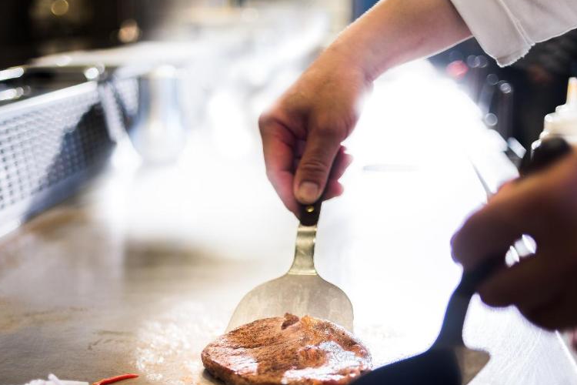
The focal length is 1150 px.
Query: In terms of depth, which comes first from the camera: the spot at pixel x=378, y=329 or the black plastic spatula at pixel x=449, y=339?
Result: the black plastic spatula at pixel x=449, y=339
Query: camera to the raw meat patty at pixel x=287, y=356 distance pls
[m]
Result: 0.823 m
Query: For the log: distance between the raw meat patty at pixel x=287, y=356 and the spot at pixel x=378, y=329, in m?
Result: 0.124 m
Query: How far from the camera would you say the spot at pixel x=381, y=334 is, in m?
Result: 0.910 m
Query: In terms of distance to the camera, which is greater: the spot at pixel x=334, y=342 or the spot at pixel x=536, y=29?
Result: the spot at pixel x=536, y=29
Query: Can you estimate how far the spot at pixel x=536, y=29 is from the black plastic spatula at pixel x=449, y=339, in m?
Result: 0.375 m
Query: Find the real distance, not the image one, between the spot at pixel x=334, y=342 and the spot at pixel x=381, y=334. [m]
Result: 0.073 m
